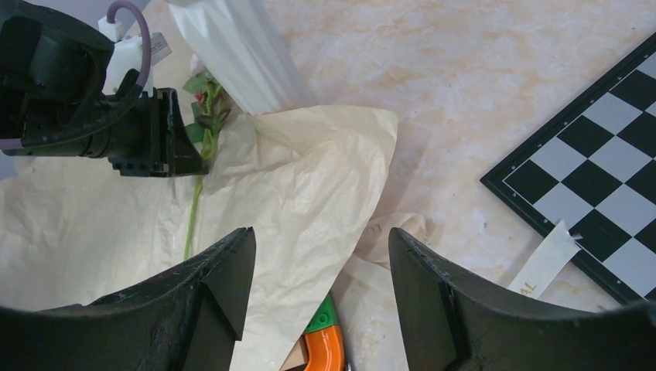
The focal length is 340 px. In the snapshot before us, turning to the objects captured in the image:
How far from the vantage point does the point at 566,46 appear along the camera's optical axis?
1.278 ft

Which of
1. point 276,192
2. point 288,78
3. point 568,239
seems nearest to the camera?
point 568,239

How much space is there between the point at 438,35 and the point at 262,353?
442mm

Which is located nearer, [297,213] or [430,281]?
[430,281]

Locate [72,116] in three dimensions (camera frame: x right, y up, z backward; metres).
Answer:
(-0.214, 0.060, -0.276)

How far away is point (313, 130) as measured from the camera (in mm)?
379

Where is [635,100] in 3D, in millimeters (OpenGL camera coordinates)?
(304, 87, -327)

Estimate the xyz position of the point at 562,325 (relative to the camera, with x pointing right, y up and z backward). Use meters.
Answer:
(0.030, -0.018, -0.042)

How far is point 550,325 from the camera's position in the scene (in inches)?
1.67

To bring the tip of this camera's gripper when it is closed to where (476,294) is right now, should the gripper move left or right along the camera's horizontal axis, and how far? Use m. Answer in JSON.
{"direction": "right", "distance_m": 0.038}

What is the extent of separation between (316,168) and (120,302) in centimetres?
31.9

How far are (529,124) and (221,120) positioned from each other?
38.6 centimetres

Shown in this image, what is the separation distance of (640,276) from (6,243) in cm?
78.5

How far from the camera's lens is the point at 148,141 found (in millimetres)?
353

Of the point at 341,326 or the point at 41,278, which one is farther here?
the point at 41,278

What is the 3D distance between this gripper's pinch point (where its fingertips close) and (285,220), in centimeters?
23.2

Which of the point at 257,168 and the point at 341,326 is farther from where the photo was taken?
the point at 257,168

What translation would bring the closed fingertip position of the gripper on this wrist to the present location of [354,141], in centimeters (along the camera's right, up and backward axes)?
(3.2, 6.9, -20.5)

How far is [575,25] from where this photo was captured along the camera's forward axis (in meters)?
0.40

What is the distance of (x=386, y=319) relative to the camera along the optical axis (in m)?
0.34

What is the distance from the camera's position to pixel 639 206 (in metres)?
0.29

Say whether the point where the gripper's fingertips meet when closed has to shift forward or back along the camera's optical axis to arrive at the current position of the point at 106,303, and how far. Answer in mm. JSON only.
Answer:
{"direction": "back", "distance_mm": 81}

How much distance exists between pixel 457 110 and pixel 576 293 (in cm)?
22.5

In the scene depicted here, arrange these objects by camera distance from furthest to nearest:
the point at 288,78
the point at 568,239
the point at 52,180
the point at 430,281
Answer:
the point at 52,180 > the point at 288,78 > the point at 568,239 > the point at 430,281

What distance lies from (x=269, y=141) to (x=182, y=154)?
0.366 feet

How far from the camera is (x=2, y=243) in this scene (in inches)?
19.79

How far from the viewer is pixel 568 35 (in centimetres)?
39.4
